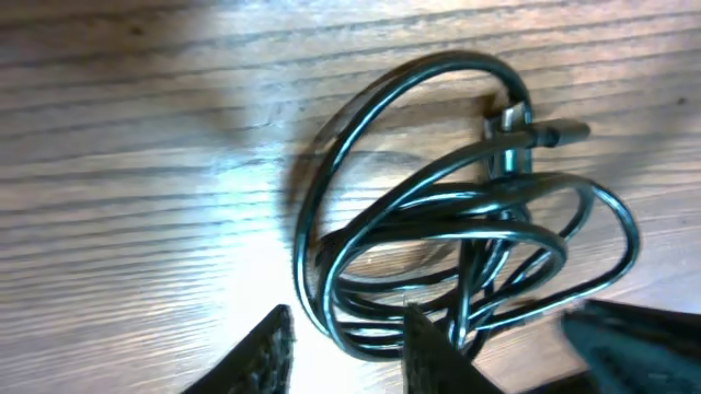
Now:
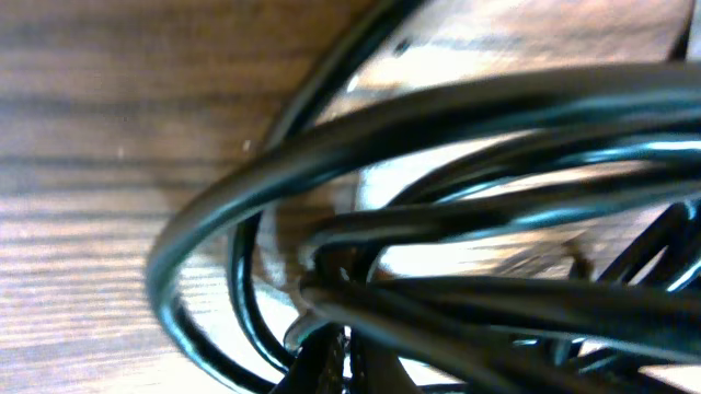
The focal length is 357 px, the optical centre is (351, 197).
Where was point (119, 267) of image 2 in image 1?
[180, 258]
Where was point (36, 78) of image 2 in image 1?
[171, 157]
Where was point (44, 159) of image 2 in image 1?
[160, 195]
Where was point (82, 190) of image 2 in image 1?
[174, 211]
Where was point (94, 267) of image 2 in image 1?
[165, 259]
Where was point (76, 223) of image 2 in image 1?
[164, 230]
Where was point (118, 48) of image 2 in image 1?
[212, 142]
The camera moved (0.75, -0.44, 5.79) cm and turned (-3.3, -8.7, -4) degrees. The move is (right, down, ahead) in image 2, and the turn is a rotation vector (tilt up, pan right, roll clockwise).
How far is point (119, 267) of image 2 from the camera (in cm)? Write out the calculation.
Same point in image 1: (180, 258)
Lens distortion: small
Without the rotation = (180, 258) rotated by (3.3, 8.7, 4) degrees = (241, 225)
Shift in x = 241 − 119 = 122 px
Pixels from centre = 241 − 351 = -110 px
Depth = (focal length × move right − pixels from centre × move ahead) ÷ shift = (357 × 0.75 − (-110) × 5.79) ÷ 122 = (267.75 − (-636.9)) ÷ 122 = 904.65 ÷ 122 = 7.4 cm
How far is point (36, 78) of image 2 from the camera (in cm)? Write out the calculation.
Same point in image 1: (171, 157)
Lens distortion: small
Without the rotation = (171, 157) rotated by (3.3, 8.7, 4) degrees = (237, 129)
Shift in x = 237 − 36 = 201 px
Pixels from centre = 237 − 351 = -114 px
Depth = (focal length × move right − pixels from centre × move ahead) ÷ shift = (357 × 0.75 − (-114) × 5.79) ÷ 201 = (267.75 − (-660.06)) ÷ 201 = 927.81 ÷ 201 = 4.6 cm
